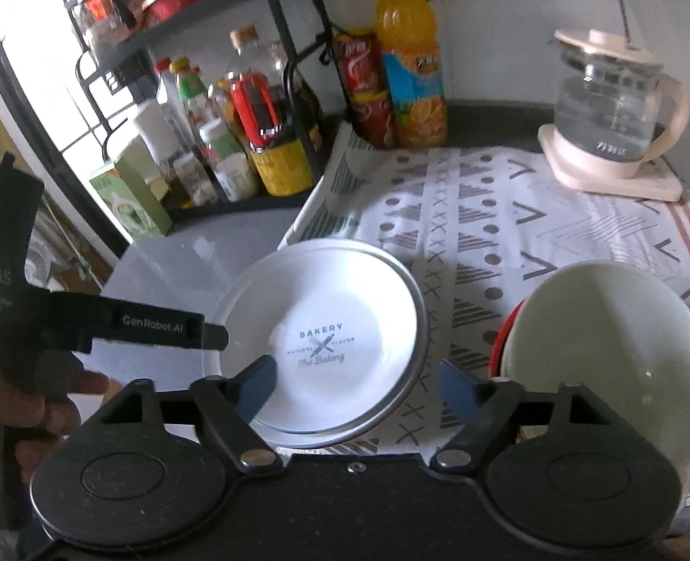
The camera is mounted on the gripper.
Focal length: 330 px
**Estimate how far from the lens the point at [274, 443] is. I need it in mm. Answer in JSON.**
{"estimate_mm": 222}

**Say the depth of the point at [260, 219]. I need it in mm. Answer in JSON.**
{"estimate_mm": 467}

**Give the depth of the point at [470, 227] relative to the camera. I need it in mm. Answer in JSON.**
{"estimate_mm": 355}

